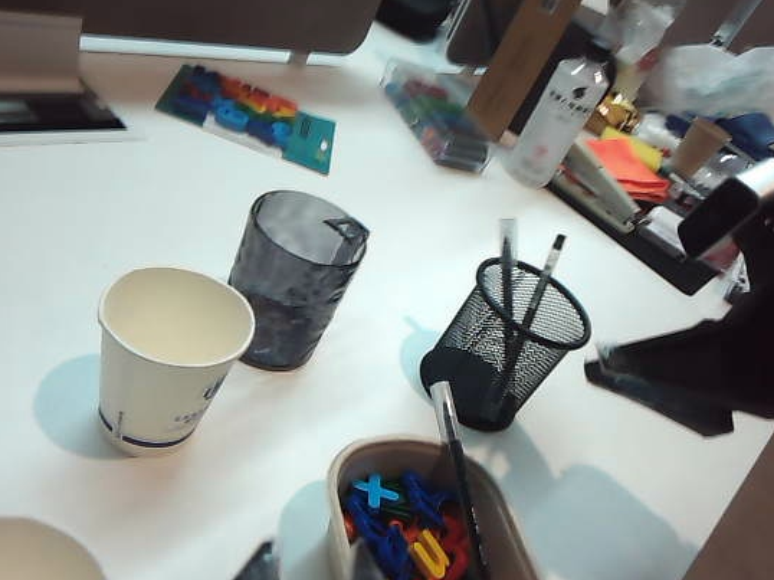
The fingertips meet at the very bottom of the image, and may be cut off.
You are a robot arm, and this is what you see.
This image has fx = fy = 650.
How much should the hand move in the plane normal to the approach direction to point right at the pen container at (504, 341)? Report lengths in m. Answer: 0.09 metres right, 0.15 metres down
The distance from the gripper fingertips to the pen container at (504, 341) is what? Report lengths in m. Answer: 0.36 metres
